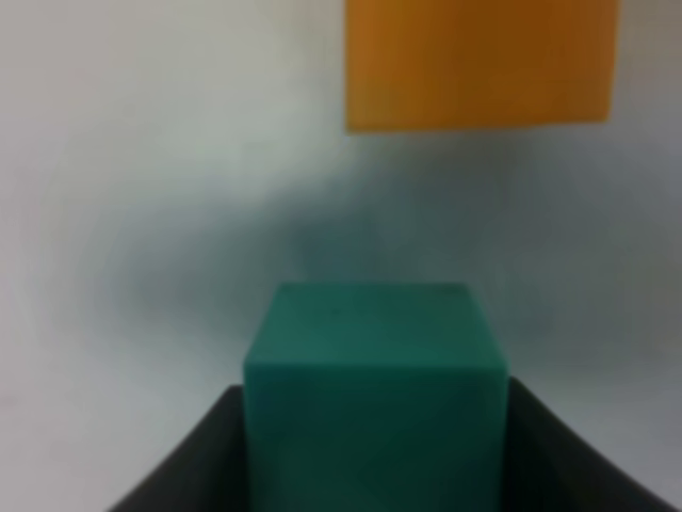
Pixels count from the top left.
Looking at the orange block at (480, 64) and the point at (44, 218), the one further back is the point at (44, 218).
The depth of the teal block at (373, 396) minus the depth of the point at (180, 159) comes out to -6 centimeters.
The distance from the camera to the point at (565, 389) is 17 centimeters.
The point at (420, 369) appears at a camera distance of 11 centimeters.
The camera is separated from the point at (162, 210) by 16 centimeters.
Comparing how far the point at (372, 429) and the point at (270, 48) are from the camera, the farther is the point at (270, 48).
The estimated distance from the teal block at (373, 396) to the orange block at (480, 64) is 5 centimeters.
